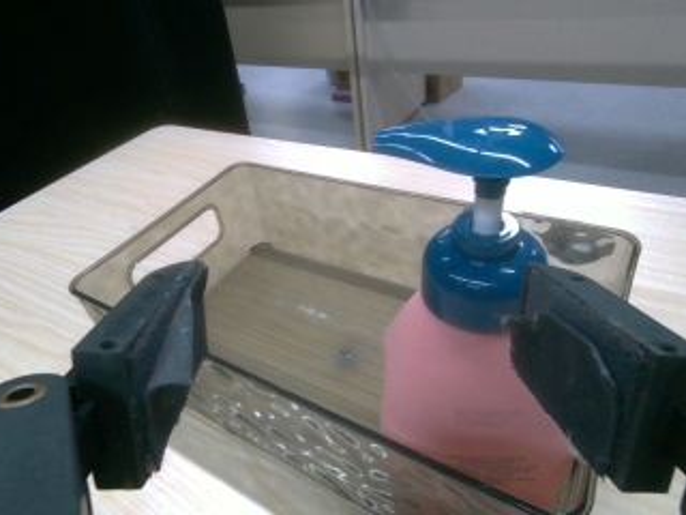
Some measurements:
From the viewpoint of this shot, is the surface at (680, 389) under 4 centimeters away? nope
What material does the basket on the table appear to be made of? The basket appears to be made of translucent, tinted plastic.
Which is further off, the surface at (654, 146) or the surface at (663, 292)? The surface at (654, 146), I'd say.
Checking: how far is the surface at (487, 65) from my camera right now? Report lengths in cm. The camera is 157.8 centimeters from the surface at (487, 65).
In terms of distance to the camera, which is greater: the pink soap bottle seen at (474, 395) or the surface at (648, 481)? The farther one is the pink soap bottle seen at (474, 395).
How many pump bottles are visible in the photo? There is one pump bottle visible.
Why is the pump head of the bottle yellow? The pump head is not yellow; it is blue.
